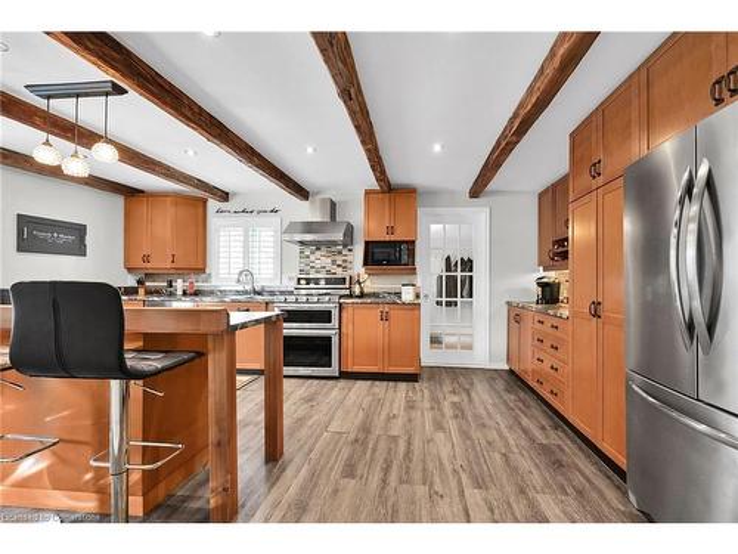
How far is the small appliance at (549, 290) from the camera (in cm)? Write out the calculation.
Endpoints: (548, 276), (548, 304)
Physical span ≈ 31.2 cm
Span in the image = 304 − 276 = 28 px
Focal length ≈ 370 px
Distance from the camera = focal length × physical span ÷ span in the image = 370 × 31.2 ÷ 28 = 412.3 cm
